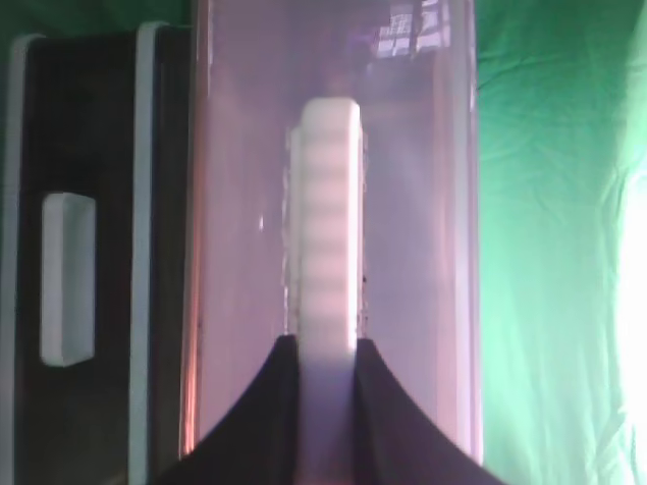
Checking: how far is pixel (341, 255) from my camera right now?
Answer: 10.4 centimeters.
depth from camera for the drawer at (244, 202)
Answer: 28.8 centimeters.
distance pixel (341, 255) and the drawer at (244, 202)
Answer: approx 19.3 centimeters
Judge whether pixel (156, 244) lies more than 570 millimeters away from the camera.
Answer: no
